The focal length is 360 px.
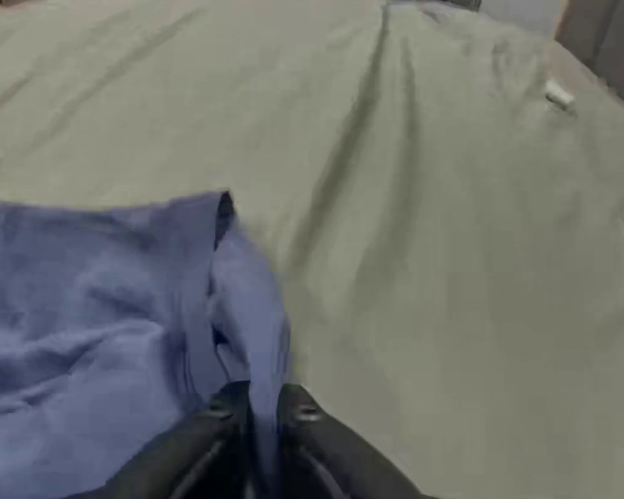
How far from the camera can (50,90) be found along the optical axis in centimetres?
28.4

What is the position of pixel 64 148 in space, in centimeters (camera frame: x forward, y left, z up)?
(23.3, 19.6, 8.0)

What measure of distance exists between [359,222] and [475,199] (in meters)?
0.102

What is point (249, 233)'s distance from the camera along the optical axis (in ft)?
0.687

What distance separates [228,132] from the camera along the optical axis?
10.34 inches

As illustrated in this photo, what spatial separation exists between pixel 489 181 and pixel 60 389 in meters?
0.316

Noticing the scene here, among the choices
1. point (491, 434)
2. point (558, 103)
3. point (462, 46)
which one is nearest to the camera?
point (491, 434)

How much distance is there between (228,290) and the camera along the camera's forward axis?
146mm

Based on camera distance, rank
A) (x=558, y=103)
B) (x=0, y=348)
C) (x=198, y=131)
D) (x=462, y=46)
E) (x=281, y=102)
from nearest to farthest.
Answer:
(x=0, y=348) < (x=198, y=131) < (x=281, y=102) < (x=558, y=103) < (x=462, y=46)

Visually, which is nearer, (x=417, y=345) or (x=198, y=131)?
(x=417, y=345)

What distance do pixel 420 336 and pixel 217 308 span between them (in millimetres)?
110

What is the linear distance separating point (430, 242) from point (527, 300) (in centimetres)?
7.8

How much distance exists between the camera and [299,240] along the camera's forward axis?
21.2 cm

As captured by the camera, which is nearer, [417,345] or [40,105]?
[417,345]

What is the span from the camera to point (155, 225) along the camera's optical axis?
0.162 m

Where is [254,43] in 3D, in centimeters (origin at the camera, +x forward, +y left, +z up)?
(37.1, 6.2, 24.0)

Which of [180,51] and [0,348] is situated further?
[180,51]

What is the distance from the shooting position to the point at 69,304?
0.451 ft

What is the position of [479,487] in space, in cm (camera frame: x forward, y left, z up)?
(14.3, -8.6, -11.8)

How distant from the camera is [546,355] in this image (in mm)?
189

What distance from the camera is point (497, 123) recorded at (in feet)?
1.096

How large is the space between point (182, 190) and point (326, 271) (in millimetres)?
108

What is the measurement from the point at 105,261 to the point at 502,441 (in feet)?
0.723
